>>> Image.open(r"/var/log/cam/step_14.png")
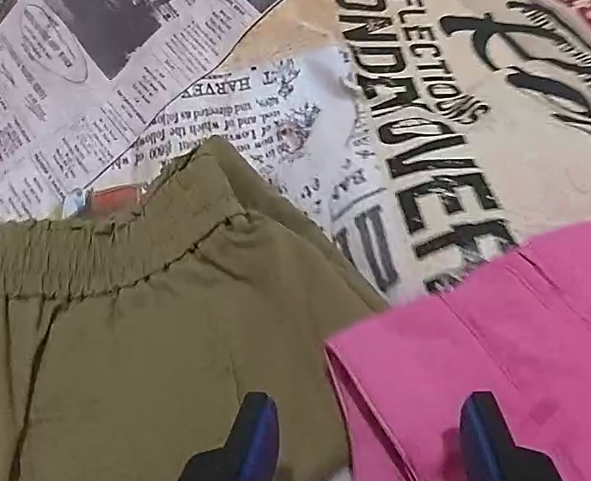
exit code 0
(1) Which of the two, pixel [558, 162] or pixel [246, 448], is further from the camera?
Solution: pixel [558, 162]
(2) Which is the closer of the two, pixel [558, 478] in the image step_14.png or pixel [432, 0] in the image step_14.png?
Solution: pixel [558, 478] in the image step_14.png
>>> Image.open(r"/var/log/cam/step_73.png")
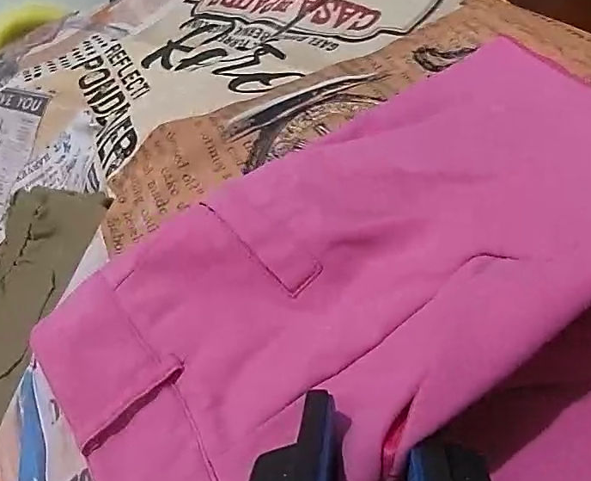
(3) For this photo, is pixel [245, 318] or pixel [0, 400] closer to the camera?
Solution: pixel [245, 318]
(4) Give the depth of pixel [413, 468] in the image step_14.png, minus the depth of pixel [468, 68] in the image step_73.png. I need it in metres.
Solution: -0.199 m
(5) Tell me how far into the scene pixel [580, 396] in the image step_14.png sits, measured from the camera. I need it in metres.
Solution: 0.139 m
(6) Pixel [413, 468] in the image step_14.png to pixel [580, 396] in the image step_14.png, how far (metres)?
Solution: 0.057 m
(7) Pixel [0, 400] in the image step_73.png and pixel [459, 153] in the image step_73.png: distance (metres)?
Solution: 0.369 m
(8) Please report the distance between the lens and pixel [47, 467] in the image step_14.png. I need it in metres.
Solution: 0.212 m
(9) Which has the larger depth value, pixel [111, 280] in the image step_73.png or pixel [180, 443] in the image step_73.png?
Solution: pixel [111, 280] in the image step_73.png
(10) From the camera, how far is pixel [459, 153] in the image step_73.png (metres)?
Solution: 0.247 m
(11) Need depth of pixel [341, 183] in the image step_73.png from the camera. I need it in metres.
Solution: 0.222 m
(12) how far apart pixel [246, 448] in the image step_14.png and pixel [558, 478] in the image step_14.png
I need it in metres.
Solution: 0.060 m
